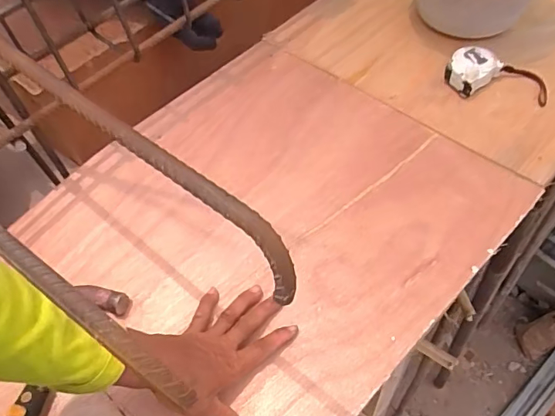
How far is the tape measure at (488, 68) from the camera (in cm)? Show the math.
Edge pixels: (443, 75), (547, 88)
Physical span ≈ 15.4 cm
Span in pixels = √((547 − 443)² + (88 − 75)²) = 105 px
Focal length ≈ 470 px
Distance from the camera = focal length × physical span ÷ span in pixels = 470 × 15.4 ÷ 105 = 68.9 cm
